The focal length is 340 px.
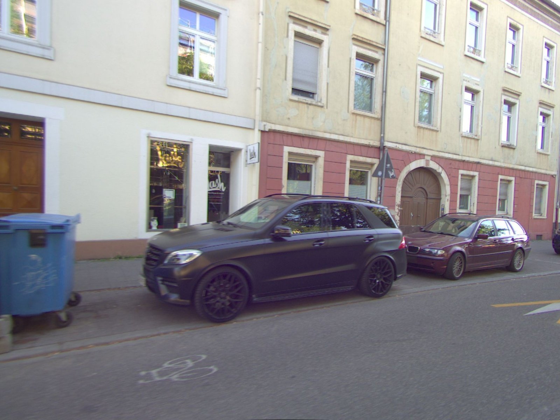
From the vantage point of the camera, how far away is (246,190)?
9.97 m

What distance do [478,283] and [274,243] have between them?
494 centimetres

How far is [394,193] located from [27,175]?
11012mm

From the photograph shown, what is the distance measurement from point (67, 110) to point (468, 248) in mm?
9509

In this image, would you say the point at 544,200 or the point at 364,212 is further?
the point at 544,200

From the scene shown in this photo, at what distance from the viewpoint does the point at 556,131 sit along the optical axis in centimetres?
1855

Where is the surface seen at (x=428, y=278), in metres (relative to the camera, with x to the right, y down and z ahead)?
(3.28, 1.45, 7.51)

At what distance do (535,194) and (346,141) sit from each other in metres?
13.2

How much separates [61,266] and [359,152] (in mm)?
9748

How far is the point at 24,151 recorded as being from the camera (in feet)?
25.4

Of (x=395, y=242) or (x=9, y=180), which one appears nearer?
(x=395, y=242)

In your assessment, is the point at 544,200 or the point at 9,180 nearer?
the point at 9,180

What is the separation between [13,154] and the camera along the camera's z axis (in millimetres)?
7638

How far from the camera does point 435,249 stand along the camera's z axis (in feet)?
25.0

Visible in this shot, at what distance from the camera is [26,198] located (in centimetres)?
778

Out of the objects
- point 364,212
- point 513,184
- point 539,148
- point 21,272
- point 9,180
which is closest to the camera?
point 21,272

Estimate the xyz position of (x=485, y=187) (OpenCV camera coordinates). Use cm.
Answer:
(938, -100, 1552)

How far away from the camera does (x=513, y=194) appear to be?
16.7 metres

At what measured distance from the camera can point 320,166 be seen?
1120 cm

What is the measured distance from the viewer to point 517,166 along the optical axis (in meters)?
16.7

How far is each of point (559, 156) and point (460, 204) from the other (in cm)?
860

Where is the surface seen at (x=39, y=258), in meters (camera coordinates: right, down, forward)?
(-2.74, 0.54, 3.99)

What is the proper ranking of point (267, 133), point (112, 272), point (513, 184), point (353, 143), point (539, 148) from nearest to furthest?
point (112, 272) < point (267, 133) < point (353, 143) < point (513, 184) < point (539, 148)
